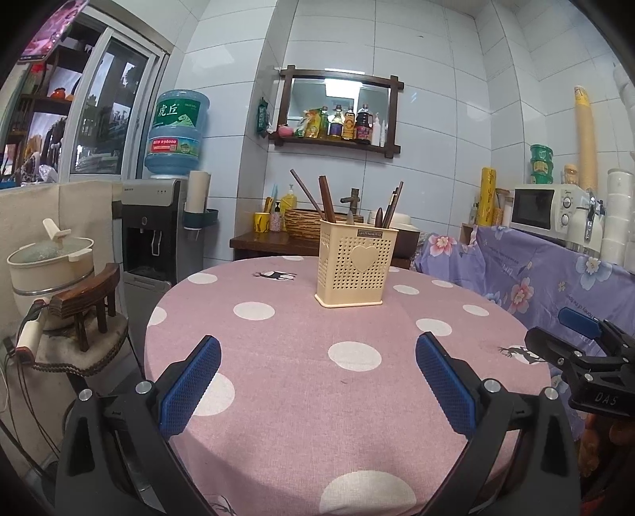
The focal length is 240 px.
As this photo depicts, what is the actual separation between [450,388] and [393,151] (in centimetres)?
143.7

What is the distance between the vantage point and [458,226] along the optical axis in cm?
138.7

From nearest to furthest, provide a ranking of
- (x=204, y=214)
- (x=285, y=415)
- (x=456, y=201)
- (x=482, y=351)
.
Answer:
(x=285, y=415)
(x=482, y=351)
(x=204, y=214)
(x=456, y=201)

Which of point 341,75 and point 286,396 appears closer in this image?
point 286,396

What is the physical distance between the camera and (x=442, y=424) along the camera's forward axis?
18.3cm

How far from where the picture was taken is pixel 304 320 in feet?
1.274

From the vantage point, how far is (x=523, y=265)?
0.760 m

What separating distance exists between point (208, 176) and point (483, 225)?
1.423m

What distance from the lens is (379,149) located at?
124.2cm

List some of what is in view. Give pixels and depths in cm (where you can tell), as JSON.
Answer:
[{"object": "cream perforated utensil holder", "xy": [355, 270], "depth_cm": 44.2}, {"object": "microwave", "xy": [543, 210]}, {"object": "water dispenser", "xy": [159, 222]}, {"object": "pot", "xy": [52, 258]}, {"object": "round pink polka-dot table", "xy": [302, 381], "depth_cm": 24.5}]

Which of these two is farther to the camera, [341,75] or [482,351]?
[341,75]

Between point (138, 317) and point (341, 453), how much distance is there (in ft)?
3.768

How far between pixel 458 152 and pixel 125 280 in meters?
2.009

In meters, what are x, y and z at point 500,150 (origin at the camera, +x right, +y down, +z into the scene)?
(1.186, -0.756, 1.119)

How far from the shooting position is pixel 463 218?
4.502 feet

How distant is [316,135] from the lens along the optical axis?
4.026 ft

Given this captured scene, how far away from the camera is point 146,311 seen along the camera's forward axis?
0.889 meters

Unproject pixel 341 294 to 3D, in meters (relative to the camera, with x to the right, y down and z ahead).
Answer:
(0.043, 0.051, 0.449)
